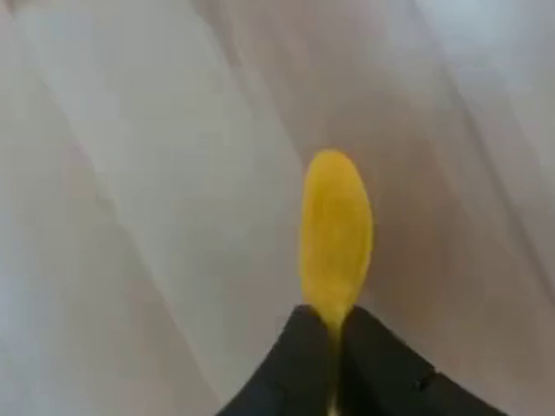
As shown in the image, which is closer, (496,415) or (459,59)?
(496,415)

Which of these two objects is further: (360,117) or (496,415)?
(360,117)

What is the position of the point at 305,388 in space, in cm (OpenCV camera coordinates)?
(0.4, 2.4, 6.9)

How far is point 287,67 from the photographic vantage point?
0.114 m

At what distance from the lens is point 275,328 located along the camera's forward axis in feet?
0.393

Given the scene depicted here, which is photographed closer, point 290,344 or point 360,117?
point 290,344

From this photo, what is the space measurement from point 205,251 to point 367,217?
0.121 feet

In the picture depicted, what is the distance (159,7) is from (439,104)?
0.063 meters

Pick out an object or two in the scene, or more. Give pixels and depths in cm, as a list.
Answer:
- small yellow banana [336, 239]: 11.2 cm

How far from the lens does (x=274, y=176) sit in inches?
4.60

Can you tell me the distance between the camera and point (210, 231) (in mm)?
120

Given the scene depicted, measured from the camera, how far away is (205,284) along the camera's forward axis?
12.1cm

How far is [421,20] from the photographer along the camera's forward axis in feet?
0.360

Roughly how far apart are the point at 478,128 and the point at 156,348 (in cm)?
8.7

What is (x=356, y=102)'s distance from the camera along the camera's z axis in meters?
0.113

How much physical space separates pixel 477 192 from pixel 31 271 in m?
0.103

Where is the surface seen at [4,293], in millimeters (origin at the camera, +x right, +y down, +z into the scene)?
(-67, 21, 128)

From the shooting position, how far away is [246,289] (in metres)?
0.120
